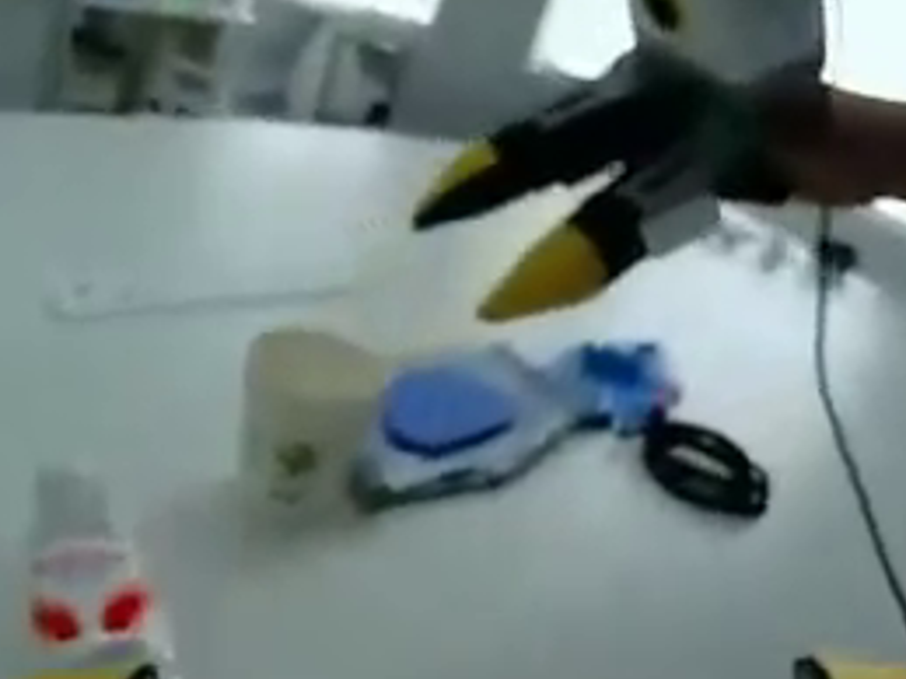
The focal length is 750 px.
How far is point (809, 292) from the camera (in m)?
1.33
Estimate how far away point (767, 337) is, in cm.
94.6
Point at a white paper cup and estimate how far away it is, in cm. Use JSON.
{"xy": [309, 383], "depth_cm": 34.2}
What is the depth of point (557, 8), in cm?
282.2
